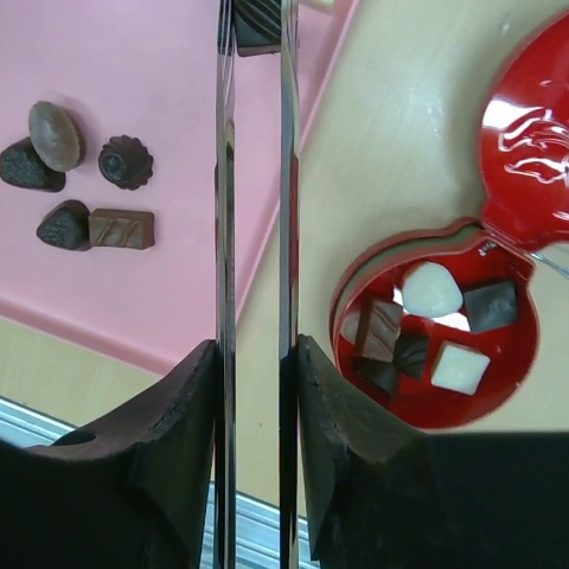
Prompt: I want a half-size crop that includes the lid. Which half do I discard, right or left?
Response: Left.

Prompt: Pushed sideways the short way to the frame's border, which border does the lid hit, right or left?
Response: Right.

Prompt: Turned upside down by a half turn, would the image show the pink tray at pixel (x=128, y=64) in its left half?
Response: No.

